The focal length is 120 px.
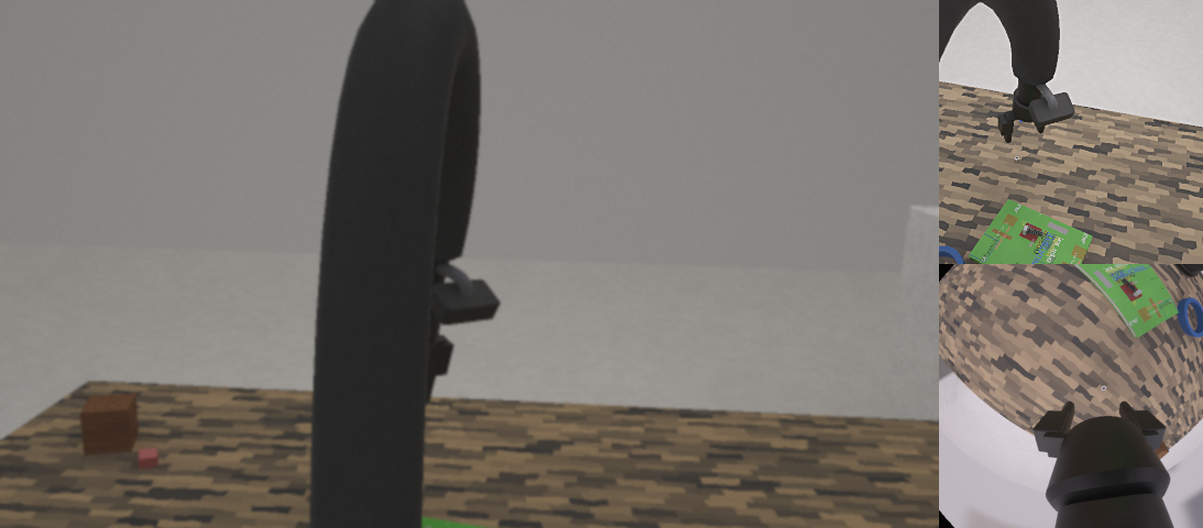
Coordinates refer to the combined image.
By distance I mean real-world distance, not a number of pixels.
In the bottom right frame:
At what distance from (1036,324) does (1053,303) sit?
46mm

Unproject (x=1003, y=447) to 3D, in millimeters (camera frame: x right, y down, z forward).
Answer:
(-1233, 901, 1712)

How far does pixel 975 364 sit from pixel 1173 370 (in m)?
0.477

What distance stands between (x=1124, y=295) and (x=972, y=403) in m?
1.939

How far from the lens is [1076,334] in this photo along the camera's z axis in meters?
0.179

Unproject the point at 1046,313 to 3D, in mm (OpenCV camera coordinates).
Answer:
(-47, -142, 162)

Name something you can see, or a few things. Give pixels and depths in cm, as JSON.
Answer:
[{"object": "bolt", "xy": [1131, 287], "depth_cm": 10.5}, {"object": "book", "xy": [1124, 298], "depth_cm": 12.6}, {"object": "block", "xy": [1161, 450], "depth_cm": 26.5}]

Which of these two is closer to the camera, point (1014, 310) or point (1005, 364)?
point (1014, 310)

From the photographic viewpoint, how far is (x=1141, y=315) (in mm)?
136

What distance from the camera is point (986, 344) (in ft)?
0.625

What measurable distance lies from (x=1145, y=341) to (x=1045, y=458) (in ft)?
6.675

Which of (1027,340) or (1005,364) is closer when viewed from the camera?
(1027,340)

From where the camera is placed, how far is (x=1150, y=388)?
217 millimetres

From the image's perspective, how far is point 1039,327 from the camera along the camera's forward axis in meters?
0.175

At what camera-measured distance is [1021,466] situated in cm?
204.7

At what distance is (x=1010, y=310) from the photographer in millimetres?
157

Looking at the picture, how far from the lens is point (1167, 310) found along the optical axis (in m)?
0.117

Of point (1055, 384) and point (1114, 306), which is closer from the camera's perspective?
point (1114, 306)
